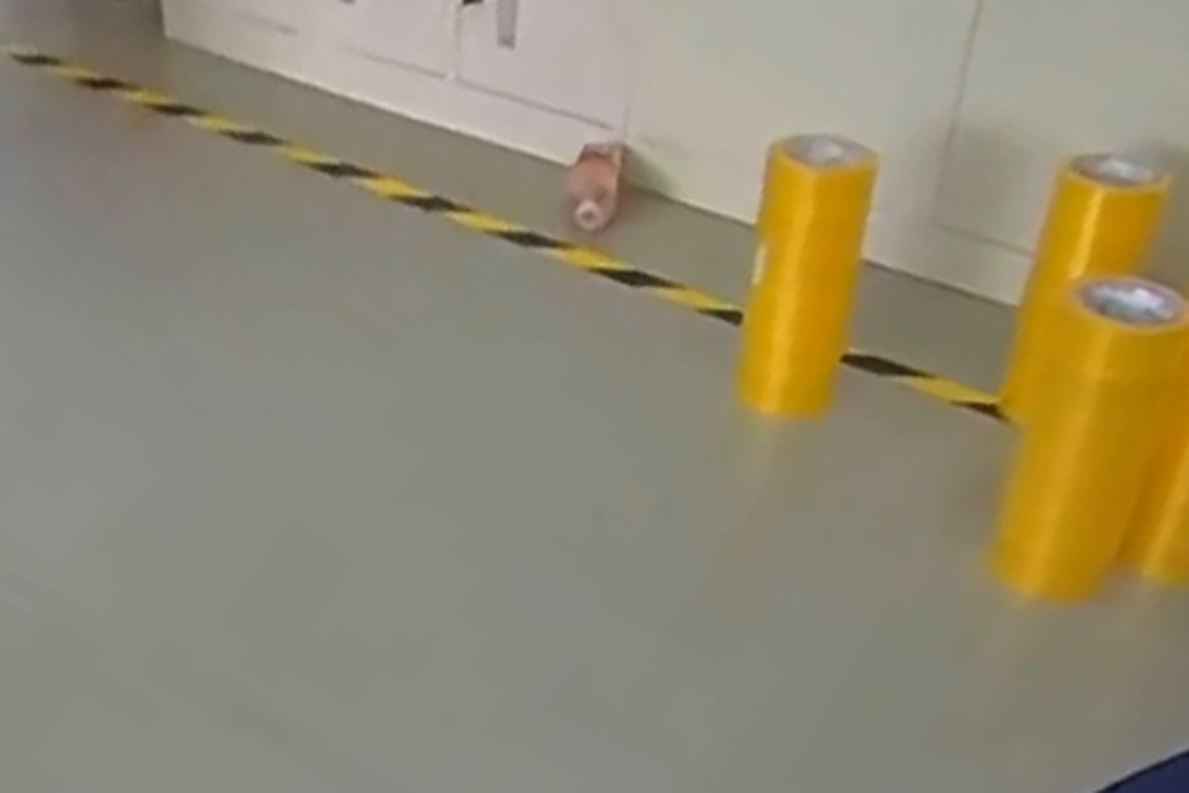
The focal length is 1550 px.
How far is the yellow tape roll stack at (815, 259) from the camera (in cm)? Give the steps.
Endpoints: (826, 135), (778, 418)
Real size ≈ 28.9 cm
Size in the image = √((826 − 778)² + (418 − 135)²) = 287 px
Depth = focal length × real size ÷ size in the image = 1550 × 28.9 ÷ 287 = 156.1 cm
